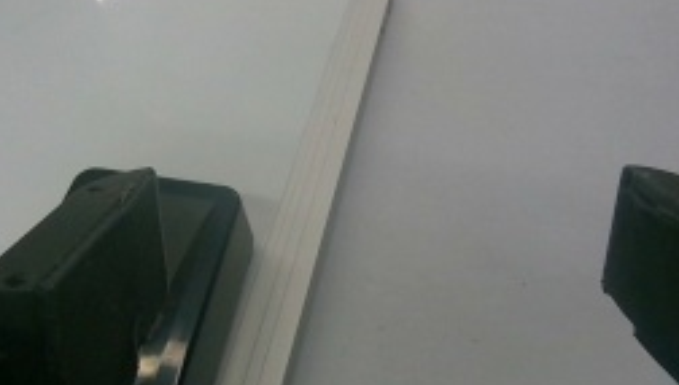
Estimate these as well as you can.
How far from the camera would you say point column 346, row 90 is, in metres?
The camera is separated from point column 346, row 90 by 0.226 m.

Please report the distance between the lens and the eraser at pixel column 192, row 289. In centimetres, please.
The eraser at pixel column 192, row 289 lies at roughly 14.7 cm from the camera.

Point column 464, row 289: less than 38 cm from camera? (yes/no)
yes

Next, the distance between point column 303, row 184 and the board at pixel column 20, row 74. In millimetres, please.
In the real scene, point column 303, row 184 and the board at pixel column 20, row 74 are separated by 134 mm, point to point.

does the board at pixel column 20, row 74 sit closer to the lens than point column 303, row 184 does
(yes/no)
no

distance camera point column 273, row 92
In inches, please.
The estimated depth of point column 273, row 92 from the camera is 9.1 in.

